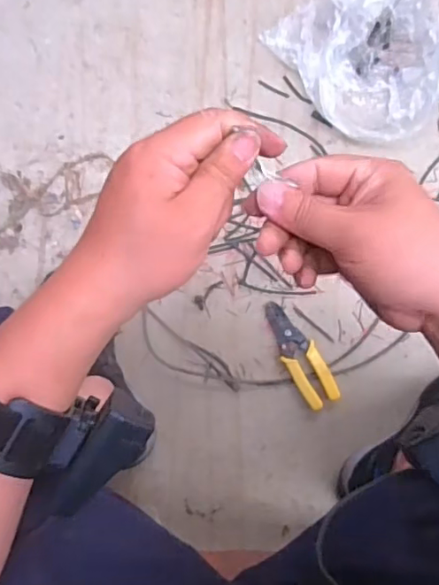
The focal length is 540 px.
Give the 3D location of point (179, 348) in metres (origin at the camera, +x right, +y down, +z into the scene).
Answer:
(-0.058, 0.080, 0.790)

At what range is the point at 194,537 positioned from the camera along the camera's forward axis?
0.77m

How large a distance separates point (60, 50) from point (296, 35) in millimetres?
356

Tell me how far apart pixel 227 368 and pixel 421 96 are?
1.536 ft

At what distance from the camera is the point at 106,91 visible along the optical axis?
2.701 feet

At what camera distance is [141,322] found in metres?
0.80

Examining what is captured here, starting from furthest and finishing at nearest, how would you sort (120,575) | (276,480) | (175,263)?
(276,480) > (120,575) > (175,263)

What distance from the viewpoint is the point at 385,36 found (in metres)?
0.81

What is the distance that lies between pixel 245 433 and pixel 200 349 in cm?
13.6

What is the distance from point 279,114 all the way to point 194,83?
0.14 metres

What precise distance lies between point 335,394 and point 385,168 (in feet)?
1.76

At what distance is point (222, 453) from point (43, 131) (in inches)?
21.43

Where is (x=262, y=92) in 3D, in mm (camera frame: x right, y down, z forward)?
(66, -306, 823)

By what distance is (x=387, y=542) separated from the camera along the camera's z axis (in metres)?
0.43

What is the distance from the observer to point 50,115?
0.82 meters

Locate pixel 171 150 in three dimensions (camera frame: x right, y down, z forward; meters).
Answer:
(-0.024, -0.071, 0.269)

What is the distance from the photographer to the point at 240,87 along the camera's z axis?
822mm

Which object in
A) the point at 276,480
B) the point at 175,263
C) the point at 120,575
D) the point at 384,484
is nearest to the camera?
the point at 175,263

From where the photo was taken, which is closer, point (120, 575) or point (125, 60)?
point (120, 575)

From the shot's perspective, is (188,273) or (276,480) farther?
(276,480)

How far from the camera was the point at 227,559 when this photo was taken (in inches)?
24.80

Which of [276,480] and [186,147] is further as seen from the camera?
[276,480]

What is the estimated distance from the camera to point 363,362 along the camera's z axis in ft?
2.58
